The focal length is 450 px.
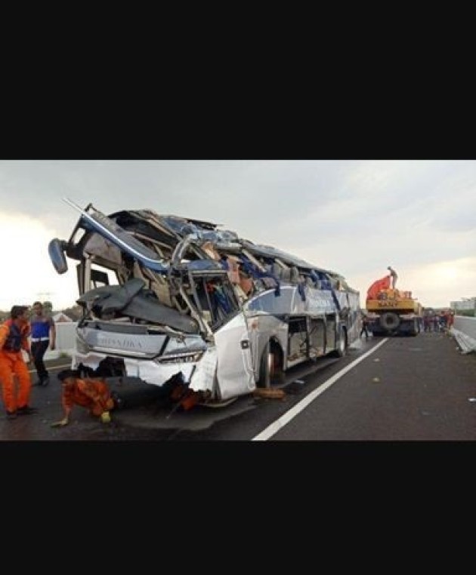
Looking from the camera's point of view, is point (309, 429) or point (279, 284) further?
point (279, 284)

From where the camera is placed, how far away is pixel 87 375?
6.71 metres

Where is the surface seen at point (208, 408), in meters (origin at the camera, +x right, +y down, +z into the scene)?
(-0.42, 1.76, 6.50)

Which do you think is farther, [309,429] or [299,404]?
[299,404]

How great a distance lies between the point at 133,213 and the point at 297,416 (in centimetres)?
370

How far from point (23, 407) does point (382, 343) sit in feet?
49.5

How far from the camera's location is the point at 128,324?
5883 millimetres

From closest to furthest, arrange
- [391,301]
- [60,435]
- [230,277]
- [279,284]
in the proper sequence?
[60,435], [230,277], [279,284], [391,301]

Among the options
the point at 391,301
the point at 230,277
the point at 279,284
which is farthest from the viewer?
the point at 391,301

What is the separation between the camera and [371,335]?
25641 mm

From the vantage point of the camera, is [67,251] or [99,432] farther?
[67,251]

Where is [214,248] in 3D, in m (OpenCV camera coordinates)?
(-0.34, -0.58, 6.71)

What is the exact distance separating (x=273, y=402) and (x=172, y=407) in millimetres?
1571

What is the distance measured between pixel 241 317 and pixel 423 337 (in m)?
18.8

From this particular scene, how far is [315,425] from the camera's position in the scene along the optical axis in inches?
222

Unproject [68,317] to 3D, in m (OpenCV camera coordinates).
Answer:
(-6.44, 1.13, 17.02)

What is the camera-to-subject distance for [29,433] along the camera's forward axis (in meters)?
5.45

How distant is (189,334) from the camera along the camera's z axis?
5.51m

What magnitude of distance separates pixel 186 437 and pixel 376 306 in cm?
1890

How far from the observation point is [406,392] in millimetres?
7629

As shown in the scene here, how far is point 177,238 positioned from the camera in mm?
6363

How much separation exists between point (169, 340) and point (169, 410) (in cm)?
140

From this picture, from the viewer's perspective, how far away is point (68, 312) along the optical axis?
2623 centimetres
